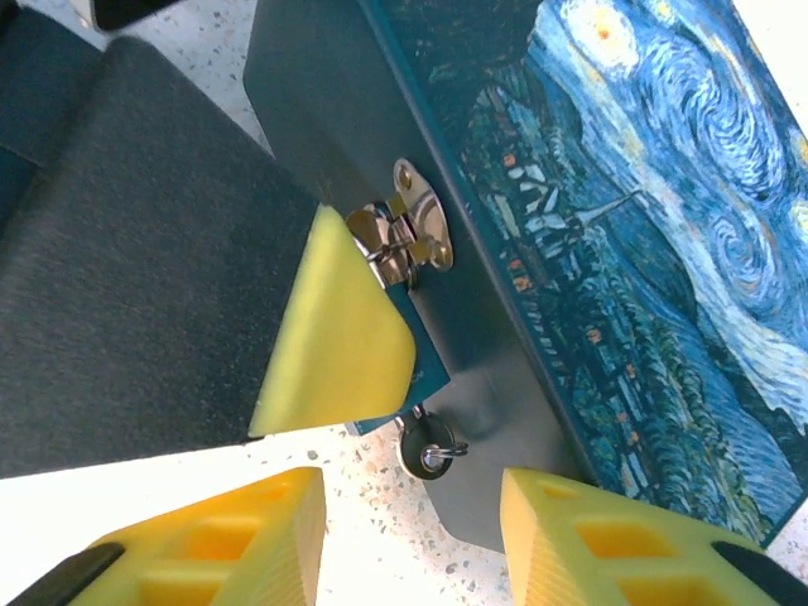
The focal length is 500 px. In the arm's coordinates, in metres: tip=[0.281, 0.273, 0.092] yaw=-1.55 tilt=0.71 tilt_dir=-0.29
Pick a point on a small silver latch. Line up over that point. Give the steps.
Small silver latch: pixel (399, 232)
Spot straight below the gripper: (353, 456)
Error right in the image ≈ -0.003 m
Error up in the image ≈ 0.050 m
Image right, in the arm's axes = (cos(yaw), sin(yaw)) = (cos(-1.55), sin(-1.55)) = (0.021, -1.000)
Image up, in the arm's axes = (-sin(yaw), cos(yaw)) = (1.000, 0.021)
Move = error right × image right + error up × image up = -0.003 × (0.021, -1.000) + 0.050 × (1.000, 0.021) = (0.050, 0.004) m
Goal = tip + move = (0.281, 0.273) + (0.050, 0.004) = (0.331, 0.277) m
Length of the move = √(0.050² + 0.004²) = 0.050 m
Lined up before moving (within 0.02 m)? 0.050 ≥ 0.02, so no
